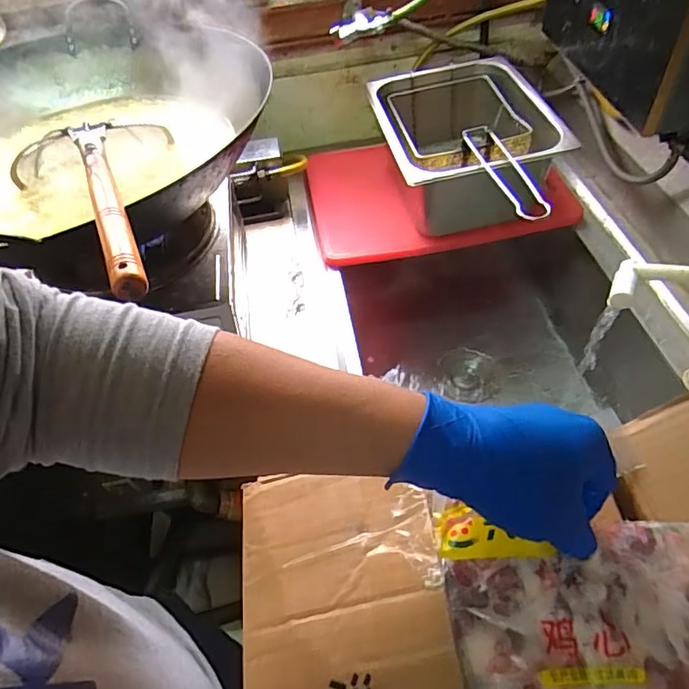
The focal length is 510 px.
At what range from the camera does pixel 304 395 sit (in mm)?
255

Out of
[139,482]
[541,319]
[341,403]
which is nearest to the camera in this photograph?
[341,403]

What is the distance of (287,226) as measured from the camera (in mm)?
994

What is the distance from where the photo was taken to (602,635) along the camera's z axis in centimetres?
28.9

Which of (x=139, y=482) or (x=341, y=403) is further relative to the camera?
(x=139, y=482)

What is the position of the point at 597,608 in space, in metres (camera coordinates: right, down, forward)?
(0.144, 0.151, 0.293)

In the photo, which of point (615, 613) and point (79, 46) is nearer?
point (615, 613)

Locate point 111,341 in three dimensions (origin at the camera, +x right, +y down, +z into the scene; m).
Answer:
(-0.112, -0.001, 0.247)

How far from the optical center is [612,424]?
1.316 feet

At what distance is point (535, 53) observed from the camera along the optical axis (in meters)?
1.110

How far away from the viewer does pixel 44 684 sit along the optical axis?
0.208 meters

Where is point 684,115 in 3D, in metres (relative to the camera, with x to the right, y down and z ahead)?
(0.433, -0.292, 0.654)

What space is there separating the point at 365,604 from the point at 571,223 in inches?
32.25

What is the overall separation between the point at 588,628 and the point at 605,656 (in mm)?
17

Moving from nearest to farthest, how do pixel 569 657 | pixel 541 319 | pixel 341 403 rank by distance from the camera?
1. pixel 341 403
2. pixel 569 657
3. pixel 541 319

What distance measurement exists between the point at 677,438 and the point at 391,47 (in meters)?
0.981

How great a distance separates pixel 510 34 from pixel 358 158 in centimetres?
40.5

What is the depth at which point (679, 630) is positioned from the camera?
295 mm

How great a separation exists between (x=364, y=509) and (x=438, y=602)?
0.260 ft

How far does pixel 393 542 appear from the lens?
0.329 meters

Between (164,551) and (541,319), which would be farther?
(164,551)

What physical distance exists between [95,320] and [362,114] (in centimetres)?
106.1

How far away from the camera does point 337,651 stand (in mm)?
298
